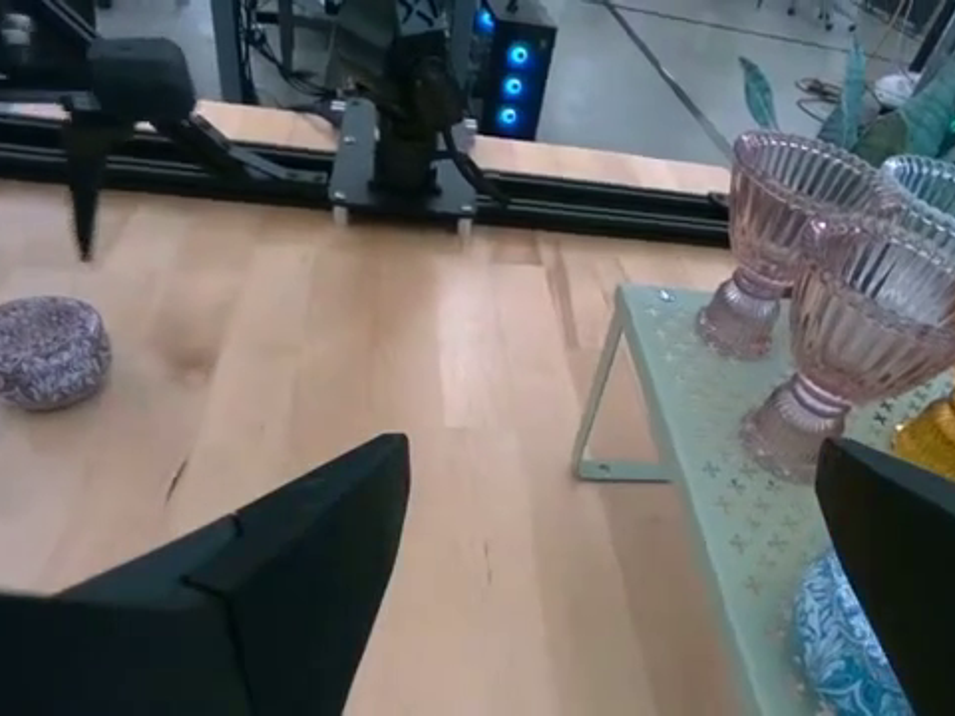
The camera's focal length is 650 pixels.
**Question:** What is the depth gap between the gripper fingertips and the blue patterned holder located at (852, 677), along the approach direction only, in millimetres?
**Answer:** ~33 mm

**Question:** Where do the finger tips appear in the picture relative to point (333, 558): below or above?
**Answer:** above

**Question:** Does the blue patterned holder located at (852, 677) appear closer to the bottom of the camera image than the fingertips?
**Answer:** yes

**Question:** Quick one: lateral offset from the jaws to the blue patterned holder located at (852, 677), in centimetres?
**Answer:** right 6.7 cm

